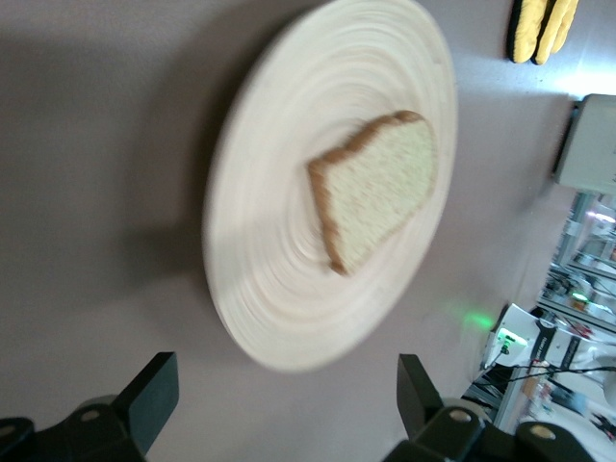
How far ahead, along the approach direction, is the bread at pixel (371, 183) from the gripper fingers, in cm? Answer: 17.3 cm
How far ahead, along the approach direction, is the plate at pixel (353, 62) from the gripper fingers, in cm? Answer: 12.4 cm
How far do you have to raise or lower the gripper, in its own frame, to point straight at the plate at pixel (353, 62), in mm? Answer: 179 mm up
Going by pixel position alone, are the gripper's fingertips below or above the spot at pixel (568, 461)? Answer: Above
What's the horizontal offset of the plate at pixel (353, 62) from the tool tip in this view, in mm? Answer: 41 mm to the right
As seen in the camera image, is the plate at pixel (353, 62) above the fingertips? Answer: Yes
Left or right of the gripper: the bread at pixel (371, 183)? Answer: Right
